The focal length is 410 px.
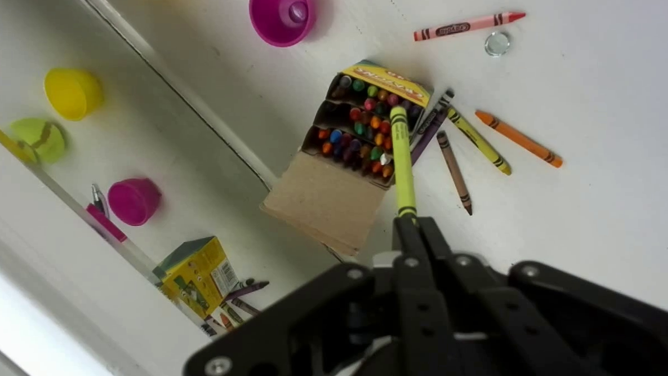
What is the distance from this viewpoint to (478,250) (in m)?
0.434

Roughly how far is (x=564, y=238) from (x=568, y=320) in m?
0.339

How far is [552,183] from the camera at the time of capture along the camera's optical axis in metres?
0.385

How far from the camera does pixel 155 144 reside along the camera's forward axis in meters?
0.492

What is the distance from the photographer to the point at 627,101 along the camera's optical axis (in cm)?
34.2

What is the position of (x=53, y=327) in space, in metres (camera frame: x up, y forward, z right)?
(-0.077, 0.229, -0.155)

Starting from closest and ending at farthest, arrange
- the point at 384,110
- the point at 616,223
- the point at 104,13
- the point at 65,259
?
the point at 65,259 → the point at 384,110 → the point at 616,223 → the point at 104,13

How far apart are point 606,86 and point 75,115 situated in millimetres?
539

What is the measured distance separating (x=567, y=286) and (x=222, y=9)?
40.0 cm

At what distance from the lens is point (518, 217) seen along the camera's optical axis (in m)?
0.406

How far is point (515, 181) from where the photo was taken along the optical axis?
15.48 inches

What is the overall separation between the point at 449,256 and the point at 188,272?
41.4 centimetres

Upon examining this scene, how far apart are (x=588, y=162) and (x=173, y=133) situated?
1.428ft

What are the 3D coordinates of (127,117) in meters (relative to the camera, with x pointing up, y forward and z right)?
(0.083, 0.487, -0.243)

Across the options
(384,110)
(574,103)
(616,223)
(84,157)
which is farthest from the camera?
(84,157)

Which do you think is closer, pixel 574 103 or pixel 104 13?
pixel 574 103

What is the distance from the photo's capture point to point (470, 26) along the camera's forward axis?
13.73 inches

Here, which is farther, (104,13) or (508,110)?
(104,13)

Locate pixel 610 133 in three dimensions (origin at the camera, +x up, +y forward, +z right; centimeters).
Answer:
(4.8, 35.5, 24.3)

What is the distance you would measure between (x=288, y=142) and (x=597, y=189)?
0.308 meters

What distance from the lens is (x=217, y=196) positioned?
1.638 feet

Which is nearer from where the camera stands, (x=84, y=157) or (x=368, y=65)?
(x=368, y=65)

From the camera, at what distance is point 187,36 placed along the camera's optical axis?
428mm
